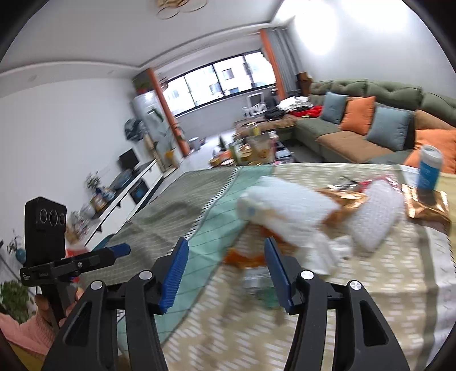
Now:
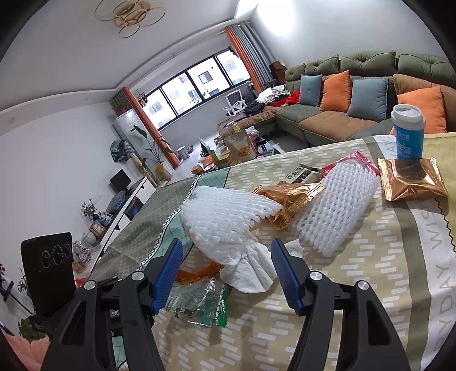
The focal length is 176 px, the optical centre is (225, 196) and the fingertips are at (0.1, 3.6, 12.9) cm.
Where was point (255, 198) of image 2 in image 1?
[318, 195]
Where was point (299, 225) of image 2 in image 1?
[349, 223]
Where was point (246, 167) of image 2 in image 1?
[292, 168]
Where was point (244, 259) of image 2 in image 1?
[314, 245]
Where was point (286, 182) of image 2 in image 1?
[332, 188]
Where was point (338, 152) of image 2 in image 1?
[372, 172]
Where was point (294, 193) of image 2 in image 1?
[347, 197]
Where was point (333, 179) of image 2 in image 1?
[372, 192]
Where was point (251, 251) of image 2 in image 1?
[318, 240]
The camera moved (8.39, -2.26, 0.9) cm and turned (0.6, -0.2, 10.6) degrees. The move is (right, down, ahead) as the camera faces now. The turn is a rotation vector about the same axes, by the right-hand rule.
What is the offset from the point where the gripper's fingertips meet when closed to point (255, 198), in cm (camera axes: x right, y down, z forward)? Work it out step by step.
In image 1: (318, 195)
Lens distortion: too large to triangulate
Depth by eye ≈ 18.5 cm
Right of the camera = (x − centre x) × depth ÷ focal length = (255 − 225) × 18.5 ÷ 176 = 3.2 cm
Down from the camera = (y − centre y) × depth ÷ focal length = (198 − 196) × 18.5 ÷ 176 = 0.2 cm
From the fingertips = (right, down, depth) − fingertips = (3.2, 0.2, 18.5) − (0.1, 3.6, 12.9) = (3.1, -3.4, 5.6) cm
Between the fingers? no
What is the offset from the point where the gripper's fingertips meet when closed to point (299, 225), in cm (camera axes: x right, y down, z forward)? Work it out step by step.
In image 1: (349, 223)
Lens distortion: too large to triangulate
Depth by eye ≈ 16.7 cm
Right of the camera ≈ 7.6 cm
Down from the camera ≈ 2.9 cm
From the fingertips = (right, down, depth) − fingertips = (7.6, 2.9, 16.7) − (0.1, 3.6, 12.9) = (7.5, -0.7, 3.8) cm
Between the fingers? no
